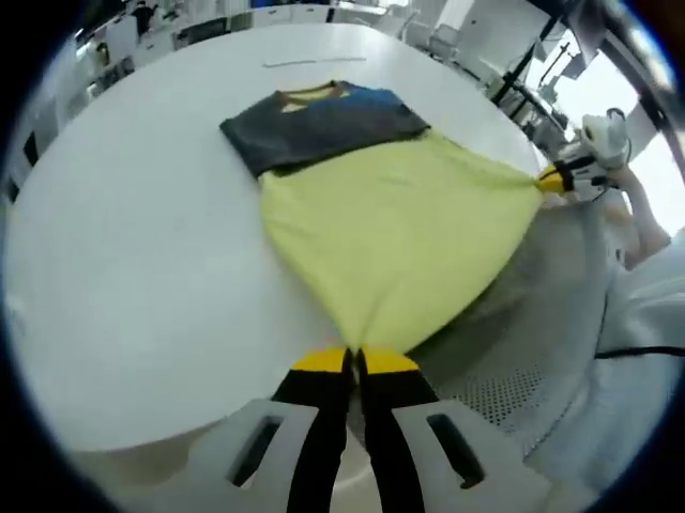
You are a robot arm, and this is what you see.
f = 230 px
1. distance from camera to the surface at column 208, row 153? Report lengths in mm. Format: JSON
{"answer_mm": 251}
2. distance from camera to the surface at column 194, row 340? Report lengths in mm. Format: JSON
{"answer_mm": 168}
3. distance from camera to the surface at column 195, row 125? Report lengths in mm. Format: JSON
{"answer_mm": 268}
4. distance from camera to the surface at column 365, row 216? Report lengths in mm. Format: JSON
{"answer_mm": 232}
5. distance from camera to the surface at column 335, row 354? Report lengths in mm. Format: JSON
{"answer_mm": 103}
